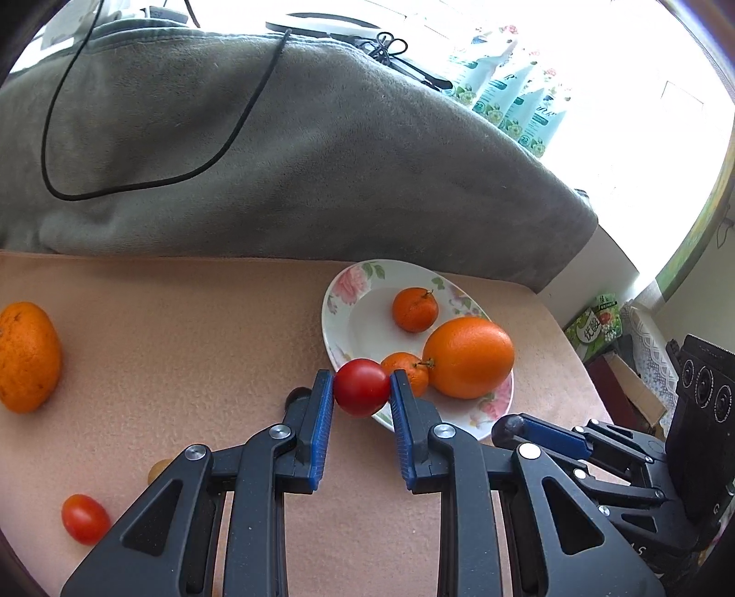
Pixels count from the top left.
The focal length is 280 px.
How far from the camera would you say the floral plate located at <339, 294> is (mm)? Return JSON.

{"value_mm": 218}

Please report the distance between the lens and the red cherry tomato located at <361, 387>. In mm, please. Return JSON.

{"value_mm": 111}

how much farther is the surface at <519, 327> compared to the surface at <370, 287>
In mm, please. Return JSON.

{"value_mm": 85}

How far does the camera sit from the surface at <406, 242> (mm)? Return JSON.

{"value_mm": 269}

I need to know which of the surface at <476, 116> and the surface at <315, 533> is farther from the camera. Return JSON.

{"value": "surface at <476, 116>"}

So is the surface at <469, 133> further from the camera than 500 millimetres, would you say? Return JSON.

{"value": false}

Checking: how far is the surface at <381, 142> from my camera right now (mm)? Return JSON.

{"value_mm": 174}

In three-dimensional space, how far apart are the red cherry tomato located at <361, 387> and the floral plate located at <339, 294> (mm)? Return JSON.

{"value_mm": 116}

